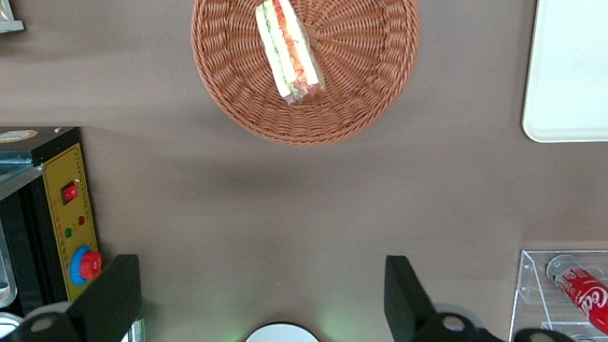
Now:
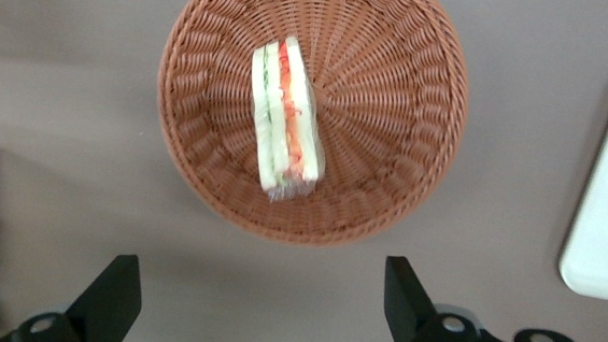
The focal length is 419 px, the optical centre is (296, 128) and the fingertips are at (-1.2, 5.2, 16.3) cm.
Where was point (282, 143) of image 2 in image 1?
[288, 65]
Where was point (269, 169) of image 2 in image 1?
[283, 83]
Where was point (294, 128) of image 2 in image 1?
[295, 52]
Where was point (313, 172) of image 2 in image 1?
[314, 79]
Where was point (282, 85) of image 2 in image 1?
[280, 26]
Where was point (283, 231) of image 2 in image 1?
[305, 136]
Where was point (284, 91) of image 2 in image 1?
[283, 30]
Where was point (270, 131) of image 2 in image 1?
[279, 59]
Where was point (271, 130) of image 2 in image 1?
[279, 58]
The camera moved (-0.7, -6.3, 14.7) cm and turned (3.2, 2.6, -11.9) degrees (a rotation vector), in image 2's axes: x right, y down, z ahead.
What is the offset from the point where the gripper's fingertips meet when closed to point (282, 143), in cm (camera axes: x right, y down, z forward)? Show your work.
Match in image 1: (288, 65)
Lens distortion: small
Corrected for the turn = (288, 65) rotated by (-3.2, -2.6, 11.9) degrees = (280, 86)
Disparity in y = 86 − 143 = -57 px
Pixels from centre = 86 − 128 = -42 px
Depth = (focal length × move down − pixels from centre × move ahead) / disparity = (419 × (-6.3) − (-42) × 14.7) / (-57) = (-2639.7 − (-617.4)) / (-57) = -2022.3 / (-57) = 35.5 cm
Right of the camera = (x − centre x) × depth / focal length = (282 − 296) × 35.5 / 419 = -1.2 cm
Down from the camera = (y − centre y) × depth / focal length = (143 − 128) × 35.5 / 419 = 1.3 cm
Offset = (right, down, depth) − fingertips = (-1.2, 1.3, 35.5) − (-1.2, 5.2, 16.3) = (0.0, -3.9, 19.2) cm
If I closed now, would that point be between the fingertips? no
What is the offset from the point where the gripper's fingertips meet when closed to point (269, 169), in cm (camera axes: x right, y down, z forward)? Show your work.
Match in image 1: (283, 83)
Lens distortion: small
Corrected for the turn = (283, 83) rotated by (-3.2, -2.6, 11.9) degrees = (271, 103)
Disparity in y = 103 − 169 = -66 px
Pixels from centre = 103 − 128 = -25 px
Depth = (focal length × move down − pixels from centre × move ahead) / disparity = (419 × (-6.3) − (-25) × 14.7) / (-66) = (-2639.7 − (-367.5)) / (-66) = -2272.2 / (-66) = 34.4 cm
Right of the camera = (x − centre x) × depth / focal length = (269 − 296) × 34.4 / 419 = -2.2 cm
Down from the camera = (y − centre y) × depth / focal length = (169 − 128) × 34.4 / 419 = 3.4 cm
Offset = (right, down, depth) − fingertips = (-2.2, 3.4, 34.4) − (-1.2, 5.2, 16.3) = (-1.0, -1.8, 18.1) cm
If I closed now, would that point be between the fingertips? no
